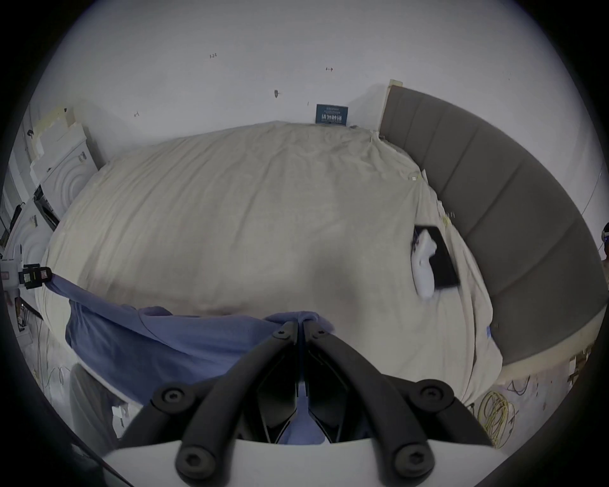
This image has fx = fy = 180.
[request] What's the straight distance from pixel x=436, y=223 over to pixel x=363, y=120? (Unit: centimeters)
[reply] Approx. 82.0 cm
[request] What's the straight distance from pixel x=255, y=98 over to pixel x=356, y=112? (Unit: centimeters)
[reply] Approx. 56.8 cm
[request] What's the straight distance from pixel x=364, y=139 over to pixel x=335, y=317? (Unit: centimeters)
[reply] Approx. 73.7 cm
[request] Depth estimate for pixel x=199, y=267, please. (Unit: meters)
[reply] Approx. 0.304 m
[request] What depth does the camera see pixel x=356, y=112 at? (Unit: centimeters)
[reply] Approx. 81.6 cm
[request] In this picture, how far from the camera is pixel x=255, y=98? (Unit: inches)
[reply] Approx. 29.2 in
